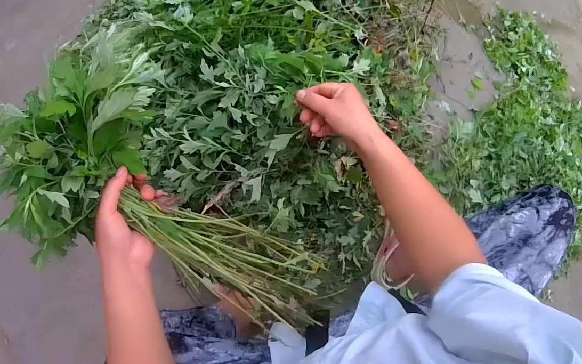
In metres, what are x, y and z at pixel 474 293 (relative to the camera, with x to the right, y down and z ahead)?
(0.173, 0.108, 0.262)

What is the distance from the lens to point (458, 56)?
940 millimetres

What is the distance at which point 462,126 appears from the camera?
85.0 centimetres

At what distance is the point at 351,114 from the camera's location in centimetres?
38.9

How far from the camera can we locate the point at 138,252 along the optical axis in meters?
0.309

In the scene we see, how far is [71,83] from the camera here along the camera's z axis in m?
0.252

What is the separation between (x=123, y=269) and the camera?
0.960ft

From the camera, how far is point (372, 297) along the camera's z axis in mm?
410

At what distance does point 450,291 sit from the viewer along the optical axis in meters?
0.290

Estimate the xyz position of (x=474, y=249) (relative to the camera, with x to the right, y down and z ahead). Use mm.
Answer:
(214, 81, 335)

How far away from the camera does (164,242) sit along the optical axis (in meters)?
0.325
